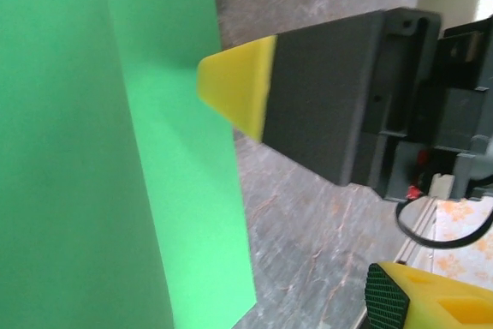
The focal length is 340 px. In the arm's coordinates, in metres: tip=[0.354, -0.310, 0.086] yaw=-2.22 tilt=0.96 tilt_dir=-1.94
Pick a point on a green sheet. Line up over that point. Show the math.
Green sheet: pixel (85, 258)
Where the gripper would land: (126, 217)
Offset right in the picture ≈ -0.018 m
Offset up in the picture ≈ -0.010 m
Picture right, in the arm's axes = (cos(yaw), sin(yaw)) = (cos(-2.22), sin(-2.22)) = (-0.605, -0.797)
Picture up, in the arm's axes = (-sin(yaw), cos(yaw)) = (0.797, -0.605)
Move = offset right × picture right + offset up × picture up = -0.018 × (-0.605, -0.797) + (-0.010) × (0.797, -0.605) = (0.003, 0.020) m
Target = tip + move = (0.354, -0.310) + (0.003, 0.020) = (0.357, -0.290) m
Distance to move = √(0.003² + 0.020²) = 0.02022 m
Lined up before moving (within 0.02 m)? 0.02022 ≥ 0.02, so no
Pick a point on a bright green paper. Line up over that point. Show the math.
Bright green paper: pixel (164, 20)
Where the gripper would land: (126, 217)
Offset right in the picture ≈ 0.026 m
Offset up in the picture ≈ 0.078 m
Picture right, in the arm's axes = (cos(yaw), sin(yaw)) = (cos(-2.22), sin(-2.22)) = (-0.605, -0.797)
Picture up, in the arm's axes = (-sin(yaw), cos(yaw)) = (0.797, -0.605)
Move = offset right × picture right + offset up × picture up = 0.026 × (-0.605, -0.797) + 0.078 × (0.797, -0.605) = (0.046, -0.068) m
Target = tip + move = (0.354, -0.310) + (0.046, -0.068) = (0.400, -0.378) m
Distance to move = √(0.046² + (-0.068)²) = 0.082 m
Lined up before moving (within 0.02 m)? 0.082 ≥ 0.02, so no
